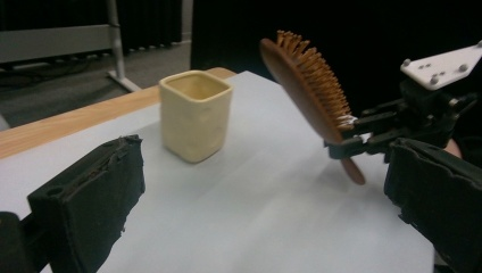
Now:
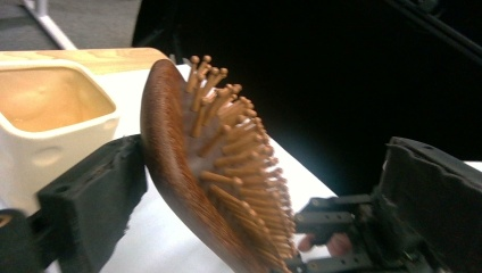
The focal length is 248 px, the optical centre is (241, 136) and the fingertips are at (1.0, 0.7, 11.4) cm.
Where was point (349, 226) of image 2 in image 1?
[393, 119]
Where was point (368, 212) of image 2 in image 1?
[403, 105]
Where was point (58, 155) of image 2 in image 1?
[209, 114]
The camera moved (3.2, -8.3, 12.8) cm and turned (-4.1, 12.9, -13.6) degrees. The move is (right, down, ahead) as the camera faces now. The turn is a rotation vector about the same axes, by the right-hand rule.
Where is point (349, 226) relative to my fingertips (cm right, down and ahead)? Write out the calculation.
Same point in image 1: (393, 119)
Lens distortion: small
Corrected for the turn = (393, 119) rotated by (4.1, -12.9, 13.6) degrees = (327, 130)
Parallax in y = 130 - 226 = -96 px
Pixels from centre = 130 - 136 = -6 px
Depth = (focal length × move down - pixels from centre × move ahead) / parallax = (248 × (-8.3) - (-6) × 12.8) / (-96) = (-2058.4 - (-76.8)) / (-96) = -1981.6 / (-96) = 20.6 cm
Right of the camera ≈ 9.1 cm
Down from the camera ≈ 7.6 cm
From the fingertips = (right, down, depth) - fingertips = (9.1, 7.6, 20.6) - (1.0, 0.7, 11.4) = (8.1, 6.9, 9.2) cm
If I closed now, would that point be between the fingertips? no
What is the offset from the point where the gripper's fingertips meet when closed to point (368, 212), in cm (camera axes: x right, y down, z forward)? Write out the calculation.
Same point in image 1: (403, 105)
Lens distortion: small
Corrected for the turn = (403, 105) rotated by (4.1, -12.9, 13.6) degrees = (338, 120)
Parallax in y = 120 - 212 = -92 px
Pixels from centre = 120 - 136 = -16 px
Depth = (focal length × move down - pixels from centre × move ahead) / parallax = (248 × (-8.3) - (-16) × 12.8) / (-92) = (-2058.4 - (-204.8)) / (-92) = -1853.6 / (-92) = 20.1 cm
Right of the camera ≈ 10.4 cm
Down from the camera ≈ 6.2 cm
From the fingertips = (right, down, depth) - fingertips = (10.4, 6.2, 20.1) - (1.0, 0.7, 11.4) = (9.4, 5.5, 8.7) cm
If I closed now, would that point be between the fingertips? no
